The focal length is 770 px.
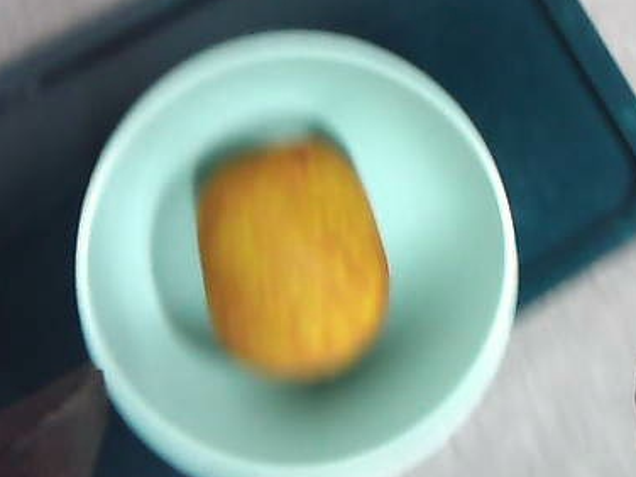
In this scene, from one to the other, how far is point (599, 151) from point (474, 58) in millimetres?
58

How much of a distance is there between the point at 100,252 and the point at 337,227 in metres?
0.068

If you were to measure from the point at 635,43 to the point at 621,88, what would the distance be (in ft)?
0.074

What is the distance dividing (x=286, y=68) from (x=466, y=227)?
73 mm

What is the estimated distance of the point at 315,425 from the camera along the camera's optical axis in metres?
0.232

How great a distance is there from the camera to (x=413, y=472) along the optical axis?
273mm

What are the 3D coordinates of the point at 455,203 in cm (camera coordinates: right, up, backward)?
(4.3, 1.1, -23.5)

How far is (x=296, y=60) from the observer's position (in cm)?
23.0

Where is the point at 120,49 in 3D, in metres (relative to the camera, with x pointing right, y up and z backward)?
(-0.069, 0.067, -0.275)

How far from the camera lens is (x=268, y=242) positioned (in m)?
0.225

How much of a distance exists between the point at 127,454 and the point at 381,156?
0.130m

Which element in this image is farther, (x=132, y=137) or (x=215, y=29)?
(x=215, y=29)

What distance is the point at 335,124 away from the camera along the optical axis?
0.251m

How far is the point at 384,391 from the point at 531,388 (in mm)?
70

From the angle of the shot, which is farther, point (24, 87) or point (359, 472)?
point (24, 87)

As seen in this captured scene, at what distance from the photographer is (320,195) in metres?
0.231

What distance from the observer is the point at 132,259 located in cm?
24.0

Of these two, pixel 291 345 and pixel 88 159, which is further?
pixel 88 159

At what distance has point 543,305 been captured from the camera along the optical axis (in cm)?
27.8

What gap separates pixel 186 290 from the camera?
0.255 metres

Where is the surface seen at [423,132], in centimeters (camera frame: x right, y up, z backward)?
(3.2, 3.3, -23.3)
